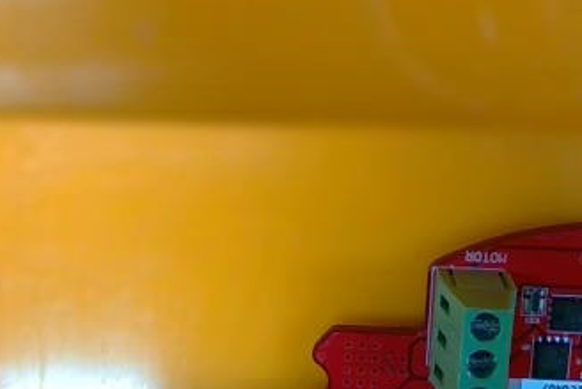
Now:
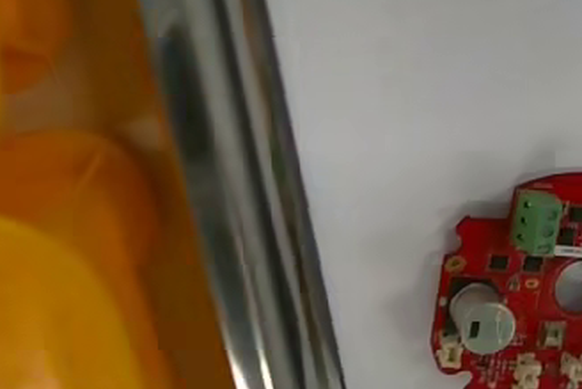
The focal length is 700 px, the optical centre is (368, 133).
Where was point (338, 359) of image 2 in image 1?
out of view
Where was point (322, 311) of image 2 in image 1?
out of view
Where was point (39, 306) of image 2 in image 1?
out of view
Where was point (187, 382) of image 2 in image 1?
out of view
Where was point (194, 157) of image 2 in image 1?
out of view
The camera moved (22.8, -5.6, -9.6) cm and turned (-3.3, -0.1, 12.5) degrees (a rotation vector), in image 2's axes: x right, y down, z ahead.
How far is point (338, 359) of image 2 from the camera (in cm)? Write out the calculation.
Match in image 1: out of view, so can't triangulate
Depth by eye ~ 22.5 cm
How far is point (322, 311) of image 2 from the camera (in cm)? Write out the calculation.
Match in image 1: out of view, so can't triangulate
Depth by eye ~ 21.8 cm
